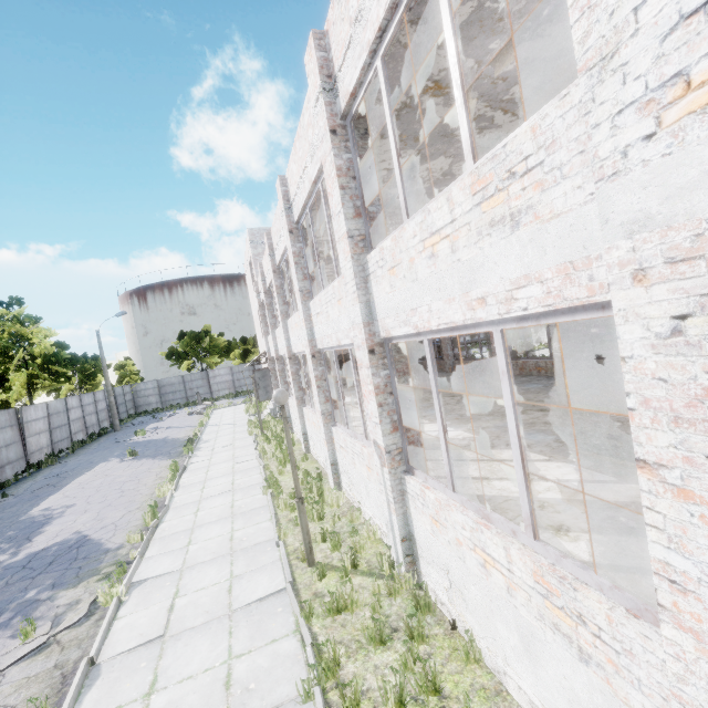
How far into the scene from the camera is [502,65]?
17.9ft

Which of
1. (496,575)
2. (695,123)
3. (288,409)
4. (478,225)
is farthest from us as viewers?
(288,409)

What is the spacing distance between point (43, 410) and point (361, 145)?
2718 cm

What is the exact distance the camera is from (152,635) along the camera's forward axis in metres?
5.67

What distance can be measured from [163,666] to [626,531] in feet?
21.6

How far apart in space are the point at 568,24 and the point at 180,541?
12.3 metres

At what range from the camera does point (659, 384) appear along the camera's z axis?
1.80 meters

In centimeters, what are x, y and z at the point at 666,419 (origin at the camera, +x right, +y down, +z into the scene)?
(159, 33, 180)

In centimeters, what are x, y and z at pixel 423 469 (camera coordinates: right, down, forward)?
(116, 193, 592)

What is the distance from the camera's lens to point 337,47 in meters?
5.16

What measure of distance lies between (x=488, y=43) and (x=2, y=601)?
44.6 feet

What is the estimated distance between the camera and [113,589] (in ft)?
21.9

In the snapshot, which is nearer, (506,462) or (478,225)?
(478,225)

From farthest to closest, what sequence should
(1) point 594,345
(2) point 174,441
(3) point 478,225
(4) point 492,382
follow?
1. (2) point 174,441
2. (4) point 492,382
3. (1) point 594,345
4. (3) point 478,225

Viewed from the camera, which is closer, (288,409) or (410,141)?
(410,141)

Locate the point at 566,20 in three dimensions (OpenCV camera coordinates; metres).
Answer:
(2.89, -4.52, 4.80)

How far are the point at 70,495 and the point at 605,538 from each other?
17997 millimetres

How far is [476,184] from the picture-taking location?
9.96 ft

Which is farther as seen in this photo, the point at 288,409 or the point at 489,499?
the point at 288,409

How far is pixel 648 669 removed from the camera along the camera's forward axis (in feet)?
7.68

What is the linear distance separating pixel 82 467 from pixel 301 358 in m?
14.5

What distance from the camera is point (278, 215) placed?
467 inches

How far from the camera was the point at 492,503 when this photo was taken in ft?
18.5
